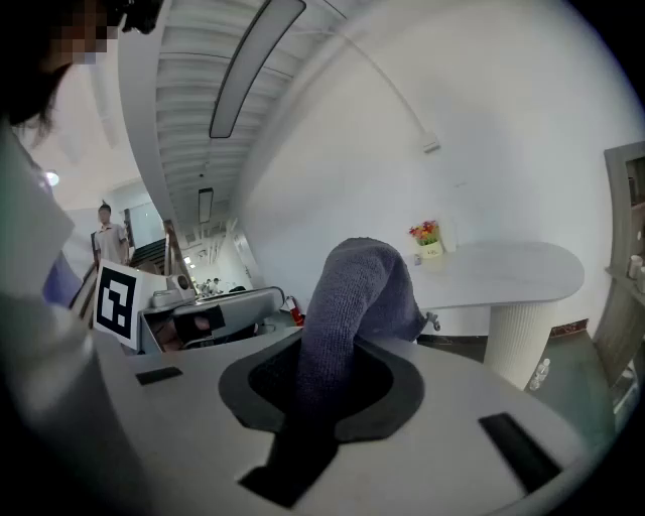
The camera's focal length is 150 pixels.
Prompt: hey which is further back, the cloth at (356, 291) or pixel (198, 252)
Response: pixel (198, 252)

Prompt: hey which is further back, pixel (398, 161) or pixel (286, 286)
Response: pixel (286, 286)

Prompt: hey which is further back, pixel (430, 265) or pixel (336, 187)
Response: pixel (336, 187)

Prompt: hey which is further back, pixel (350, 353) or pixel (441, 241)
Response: pixel (441, 241)

